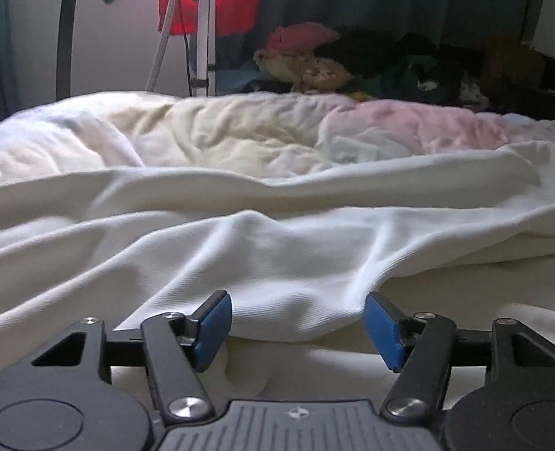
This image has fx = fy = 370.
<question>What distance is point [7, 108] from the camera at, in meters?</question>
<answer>1.386 m</answer>
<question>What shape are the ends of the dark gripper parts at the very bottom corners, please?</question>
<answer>They look rounded, with circular joints.</answer>
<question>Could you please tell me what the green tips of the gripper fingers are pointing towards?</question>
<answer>The gripper's tips are actually blue rather than green, and they point towards the white fabric.</answer>
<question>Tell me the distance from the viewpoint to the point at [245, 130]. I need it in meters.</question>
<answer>0.499 m</answer>
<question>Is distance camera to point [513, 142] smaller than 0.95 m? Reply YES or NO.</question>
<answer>YES</answer>
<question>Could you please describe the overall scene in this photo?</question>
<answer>Rumpled white fabric with broad folds fills most of the view, with a paler, pink-tinted cloth lying behind it. Two black gripper fingers with blue tips reach in from the bottom edge. In the background there are metal poles, something red, and a dark pile of what looks like cloth.</answer>
